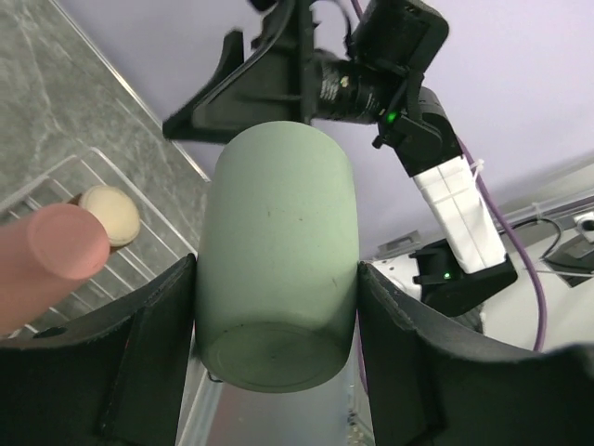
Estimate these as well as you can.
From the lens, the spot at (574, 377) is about 37 mm away.
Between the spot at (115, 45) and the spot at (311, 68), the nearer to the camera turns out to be the spot at (311, 68).
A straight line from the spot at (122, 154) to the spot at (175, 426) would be 548 mm long.
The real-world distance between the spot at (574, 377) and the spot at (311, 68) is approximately 262 mm.
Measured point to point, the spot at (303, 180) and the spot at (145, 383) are 83 mm apart.
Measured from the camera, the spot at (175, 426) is 114 mm away.
